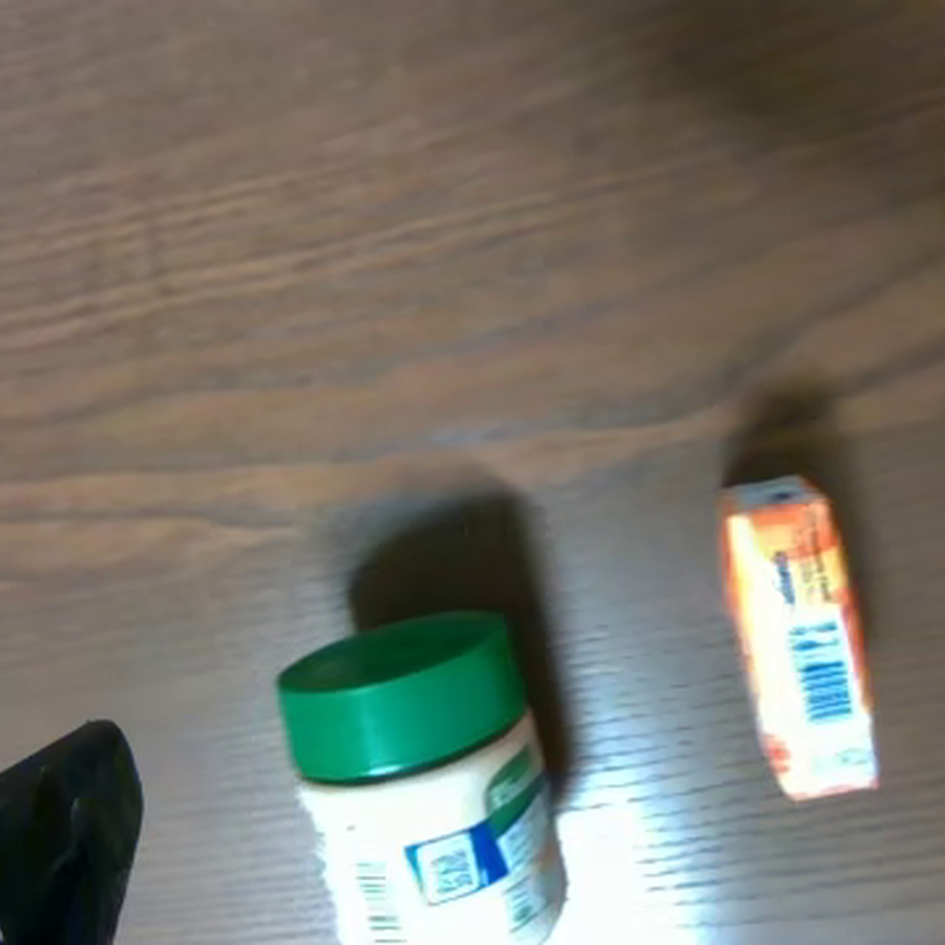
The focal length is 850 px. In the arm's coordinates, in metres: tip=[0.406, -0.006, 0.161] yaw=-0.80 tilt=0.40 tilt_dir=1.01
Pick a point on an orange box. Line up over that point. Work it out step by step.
Orange box: at (783, 560)
Where the gripper would land: (601, 559)
Error right in the image ≈ 0.046 m
Error up in the image ≈ 0.008 m
Image right, in the arm's axes = (cos(yaw), sin(yaw)) = (cos(-0.80), sin(-0.80)) = (0.697, -0.717)
Image up, in the arm's axes = (-sin(yaw), cos(yaw)) = (0.717, 0.697)
Move = error right × image right + error up × image up = 0.046 × (0.697, -0.717) + 0.008 × (0.717, 0.697) = (0.038, -0.027) m
Target = tip + move = (0.406, -0.006) + (0.038, -0.027) = (0.444, -0.033) m
Distance to move = √(0.038² + (-0.027)²) = 0.047 m
Lined up to begin with (within 0.02 m)? 0.047 ≥ 0.02, so no
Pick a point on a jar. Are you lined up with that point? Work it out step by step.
Jar: at (410, 731)
Where the gripper would land: (601, 559)
Error right in the image ≈ -0.044 m
Error up in the image ≈ -0.035 m
Image right, in the arm's axes = (cos(yaw), sin(yaw)) = (cos(-0.80), sin(-0.80)) = (0.697, -0.717)
Image up, in the arm's axes = (-sin(yaw), cos(yaw)) = (0.717, 0.697)
Move = error right × image right + error up × image up = -0.044 × (0.697, -0.717) + (-0.035) × (0.717, 0.697) = (-0.056, 0.007) m
Target = tip + move = (0.406, -0.006) + (-0.056, 0.007) = (0.350, 0.001) m
Distance to move = √((-0.056)² + 0.007²) = 0.056 m
Lined up (within 0.02 m)? 0.056 ≥ 0.02, so no
